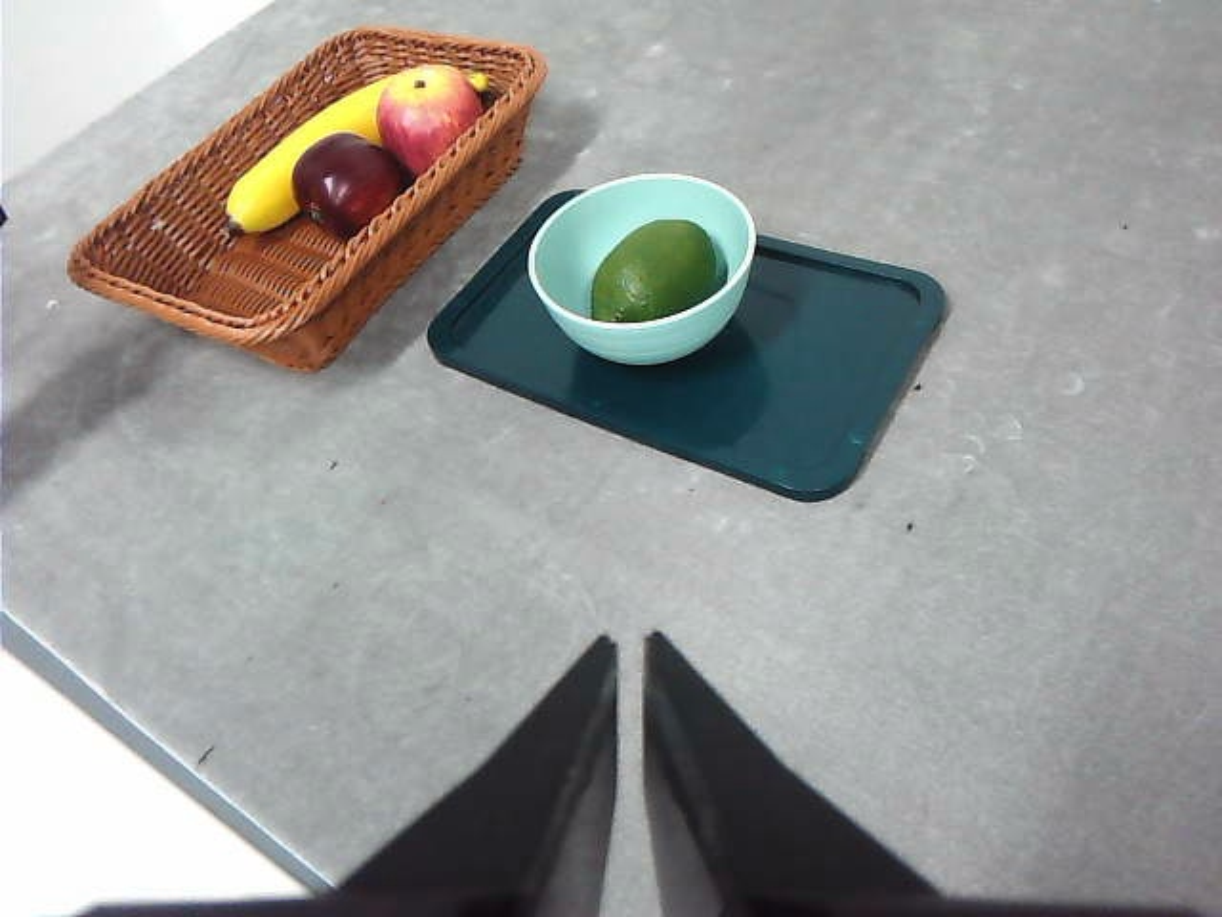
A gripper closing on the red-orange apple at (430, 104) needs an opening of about 7.1 centimetres.
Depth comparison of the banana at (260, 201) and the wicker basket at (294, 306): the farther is the banana.
